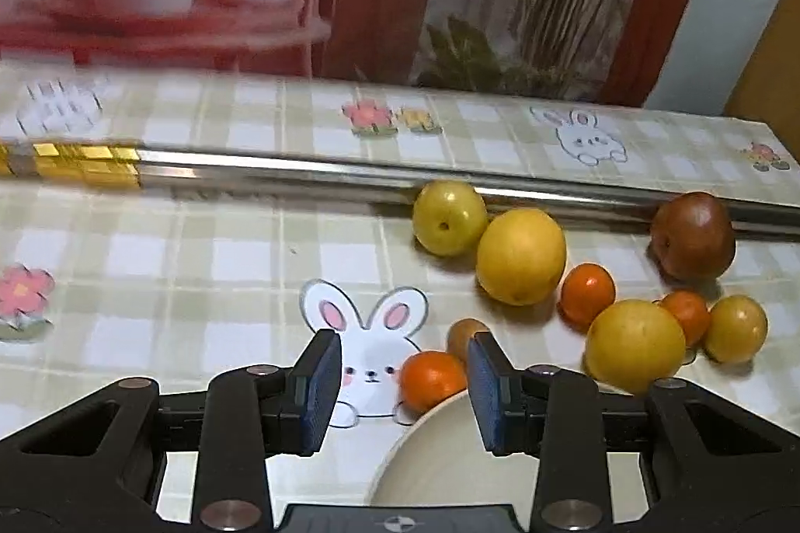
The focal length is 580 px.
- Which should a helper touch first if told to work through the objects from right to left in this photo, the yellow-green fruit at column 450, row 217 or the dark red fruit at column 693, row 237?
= the dark red fruit
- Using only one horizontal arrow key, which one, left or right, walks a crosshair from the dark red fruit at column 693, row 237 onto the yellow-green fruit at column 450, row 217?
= left
